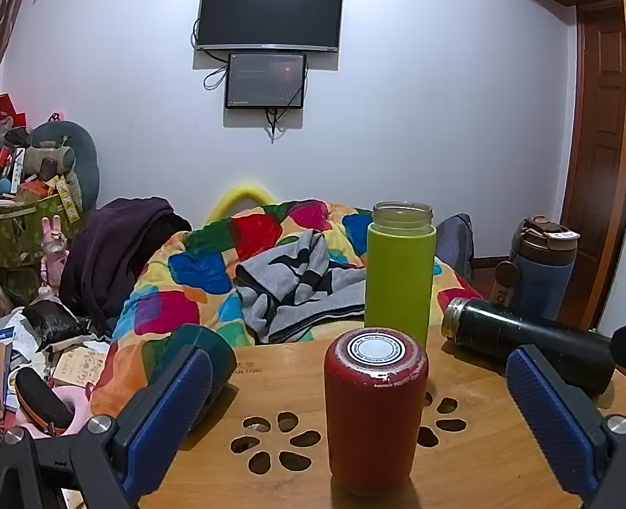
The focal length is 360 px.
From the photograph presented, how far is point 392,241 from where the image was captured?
11.49 inches

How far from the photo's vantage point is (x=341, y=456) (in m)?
0.204

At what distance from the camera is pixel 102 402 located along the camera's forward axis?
47.9 cm

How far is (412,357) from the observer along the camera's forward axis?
0.186 m

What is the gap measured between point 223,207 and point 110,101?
2.968 feet

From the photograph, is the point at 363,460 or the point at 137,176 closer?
the point at 363,460

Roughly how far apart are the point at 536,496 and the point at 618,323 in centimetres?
153.3

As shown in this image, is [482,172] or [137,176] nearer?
[137,176]

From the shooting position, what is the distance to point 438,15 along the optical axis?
5.499ft

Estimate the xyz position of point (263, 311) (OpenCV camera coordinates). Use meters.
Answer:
(-0.104, 0.116, 0.727)

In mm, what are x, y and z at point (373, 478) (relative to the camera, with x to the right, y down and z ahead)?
(35, 148, 201)

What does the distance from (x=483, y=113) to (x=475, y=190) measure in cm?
50.8

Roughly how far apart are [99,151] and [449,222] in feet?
6.730

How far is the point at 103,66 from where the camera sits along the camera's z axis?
4.978ft

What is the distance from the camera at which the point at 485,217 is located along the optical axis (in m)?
2.176

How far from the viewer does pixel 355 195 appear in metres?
2.008

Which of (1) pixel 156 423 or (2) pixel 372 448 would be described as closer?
(1) pixel 156 423

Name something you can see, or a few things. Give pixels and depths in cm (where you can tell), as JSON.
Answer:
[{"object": "dark green cup", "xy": [216, 355]}, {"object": "red cup", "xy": [376, 418], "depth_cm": 18.1}]
